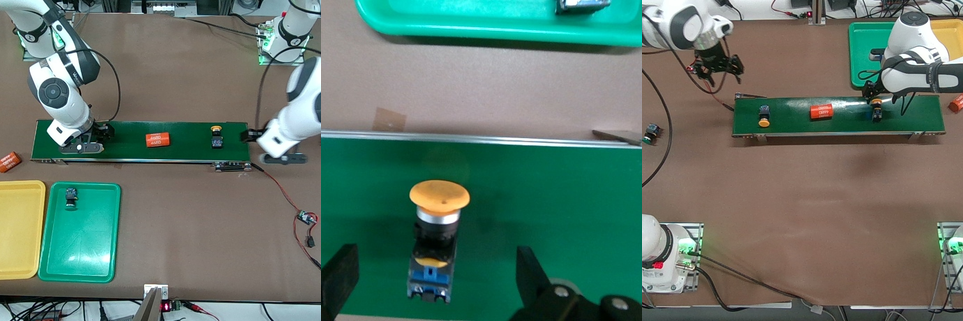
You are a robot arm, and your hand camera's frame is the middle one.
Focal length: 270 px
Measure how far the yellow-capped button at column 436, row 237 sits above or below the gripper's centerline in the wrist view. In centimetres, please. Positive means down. -0.8
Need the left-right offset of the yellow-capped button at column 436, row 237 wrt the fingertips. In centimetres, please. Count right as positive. -0.2
